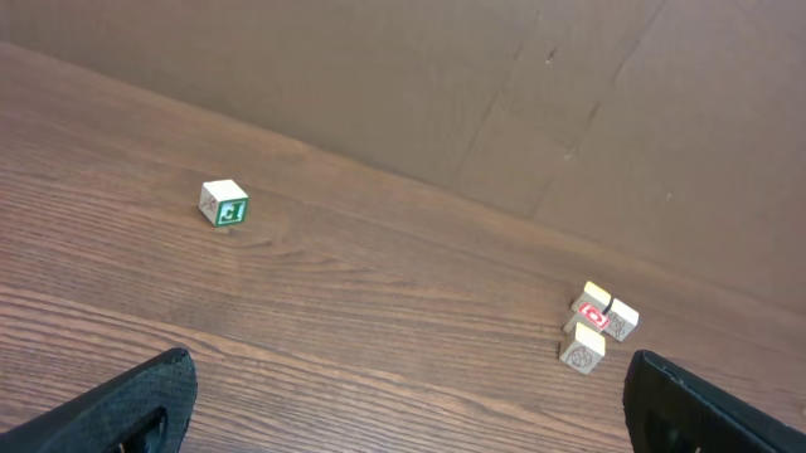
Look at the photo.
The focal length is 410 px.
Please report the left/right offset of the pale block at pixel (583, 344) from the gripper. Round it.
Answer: 7 inches to the right
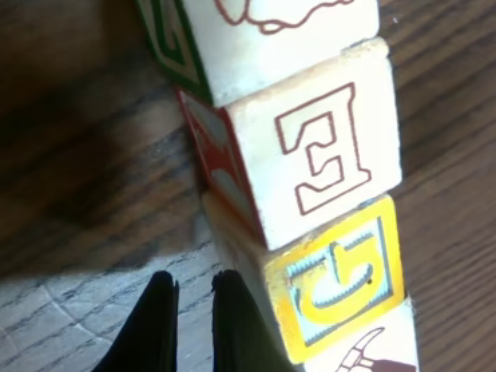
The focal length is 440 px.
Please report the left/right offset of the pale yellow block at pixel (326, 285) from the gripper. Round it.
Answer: 1 inch to the right
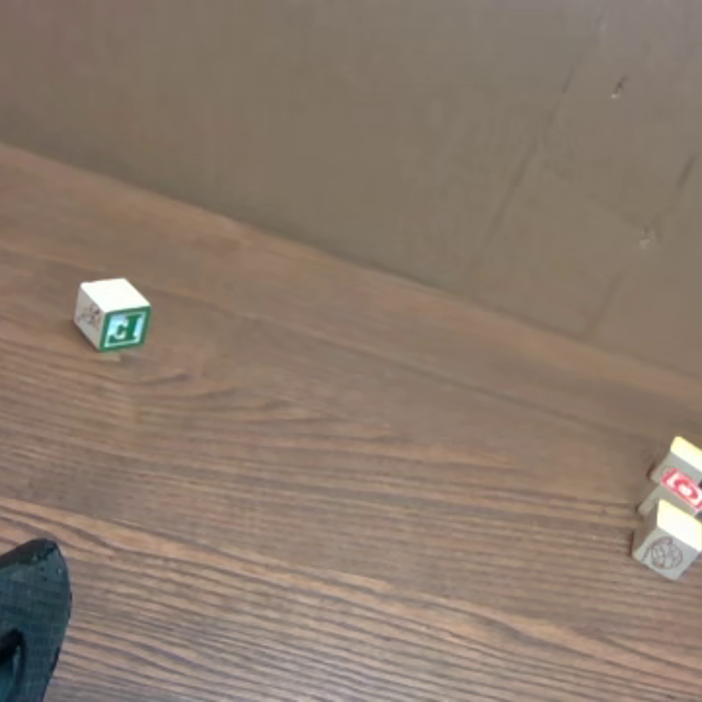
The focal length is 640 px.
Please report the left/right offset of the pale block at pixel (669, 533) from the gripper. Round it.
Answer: 7 inches to the right
